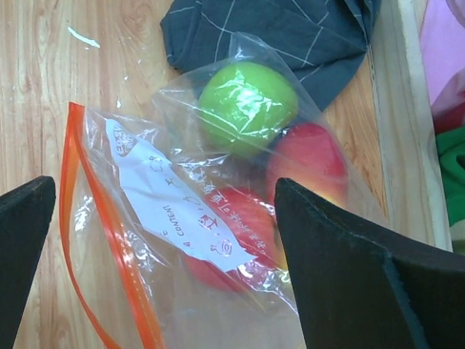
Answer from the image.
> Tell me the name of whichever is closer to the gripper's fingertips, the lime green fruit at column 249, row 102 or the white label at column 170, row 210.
The white label.
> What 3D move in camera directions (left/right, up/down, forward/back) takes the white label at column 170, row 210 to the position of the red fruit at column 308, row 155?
9.6 cm right; 3.5 cm up; 1.3 cm forward.
